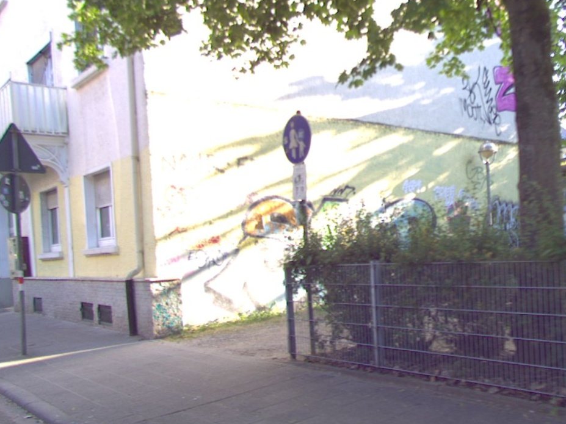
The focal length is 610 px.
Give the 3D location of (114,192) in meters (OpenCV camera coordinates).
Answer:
(-2.99, -0.32, 11.84)

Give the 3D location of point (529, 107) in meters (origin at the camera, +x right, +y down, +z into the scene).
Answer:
(2.18, -0.92, 5.20)

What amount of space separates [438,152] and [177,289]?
24.0 feet

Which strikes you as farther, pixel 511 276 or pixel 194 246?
pixel 194 246

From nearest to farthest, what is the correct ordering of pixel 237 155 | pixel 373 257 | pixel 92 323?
pixel 373 257 < pixel 237 155 < pixel 92 323

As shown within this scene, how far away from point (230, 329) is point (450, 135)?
7.59 meters

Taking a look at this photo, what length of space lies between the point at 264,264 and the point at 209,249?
1192mm

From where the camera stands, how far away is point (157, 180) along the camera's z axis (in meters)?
10.5

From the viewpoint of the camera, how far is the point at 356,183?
509 inches

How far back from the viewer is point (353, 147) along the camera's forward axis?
12.9m

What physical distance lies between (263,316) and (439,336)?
545 centimetres

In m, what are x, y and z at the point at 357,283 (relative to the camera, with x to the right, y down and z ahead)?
(0.77, 0.71, 6.24)

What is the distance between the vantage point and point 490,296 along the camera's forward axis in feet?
15.9

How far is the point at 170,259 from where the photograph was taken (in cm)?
1056

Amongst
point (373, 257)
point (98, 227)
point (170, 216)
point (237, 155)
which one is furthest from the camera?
point (98, 227)

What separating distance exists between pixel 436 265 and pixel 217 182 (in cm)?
633

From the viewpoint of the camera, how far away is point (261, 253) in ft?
37.8

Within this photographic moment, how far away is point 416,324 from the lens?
19.0 ft

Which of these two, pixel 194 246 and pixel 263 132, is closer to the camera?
pixel 194 246

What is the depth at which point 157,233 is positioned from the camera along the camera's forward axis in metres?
10.5

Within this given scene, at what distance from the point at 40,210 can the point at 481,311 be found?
44.3 feet

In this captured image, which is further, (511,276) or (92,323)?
(92,323)

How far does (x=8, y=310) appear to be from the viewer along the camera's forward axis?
1919 cm
